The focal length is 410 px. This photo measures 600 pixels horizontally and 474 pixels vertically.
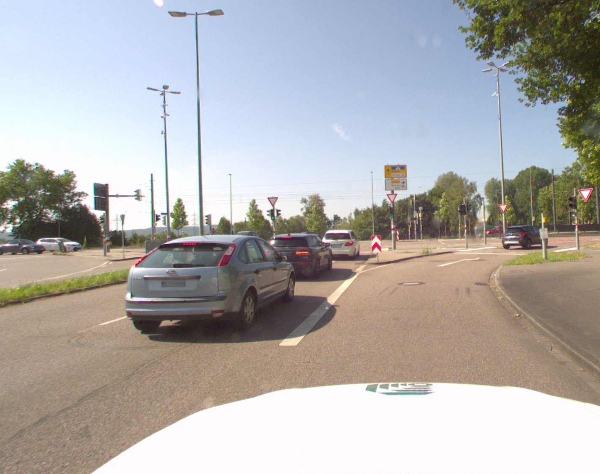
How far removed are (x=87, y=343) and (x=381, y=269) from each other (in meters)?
10.9

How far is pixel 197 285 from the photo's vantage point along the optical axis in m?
6.28

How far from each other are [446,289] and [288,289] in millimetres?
3773

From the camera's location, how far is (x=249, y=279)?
6732 mm

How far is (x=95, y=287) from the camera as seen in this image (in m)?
13.2

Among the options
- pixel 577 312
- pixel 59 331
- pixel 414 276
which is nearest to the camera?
pixel 577 312

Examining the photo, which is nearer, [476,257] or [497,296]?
[497,296]

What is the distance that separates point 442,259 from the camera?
18941 mm

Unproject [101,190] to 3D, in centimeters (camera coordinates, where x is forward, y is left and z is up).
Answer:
(4228, 1706, 422)

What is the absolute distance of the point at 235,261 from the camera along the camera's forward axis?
6582 mm

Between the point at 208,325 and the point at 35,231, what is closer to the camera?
the point at 208,325

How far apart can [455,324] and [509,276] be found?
5630 millimetres

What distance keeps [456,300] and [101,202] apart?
40277mm

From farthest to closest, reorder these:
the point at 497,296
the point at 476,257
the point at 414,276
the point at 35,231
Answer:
1. the point at 35,231
2. the point at 476,257
3. the point at 414,276
4. the point at 497,296

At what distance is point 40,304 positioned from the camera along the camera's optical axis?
1066 cm

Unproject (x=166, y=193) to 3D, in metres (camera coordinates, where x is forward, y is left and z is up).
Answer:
(39.72, 11.09, 3.76)

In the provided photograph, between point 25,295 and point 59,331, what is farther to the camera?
point 25,295

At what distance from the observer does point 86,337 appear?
6.96m

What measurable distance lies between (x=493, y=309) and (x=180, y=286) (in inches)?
206

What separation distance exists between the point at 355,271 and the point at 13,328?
9.89 m

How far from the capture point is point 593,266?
1153 cm

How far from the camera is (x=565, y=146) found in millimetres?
10345

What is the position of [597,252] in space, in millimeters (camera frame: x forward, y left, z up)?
(18051, -15036, -834)
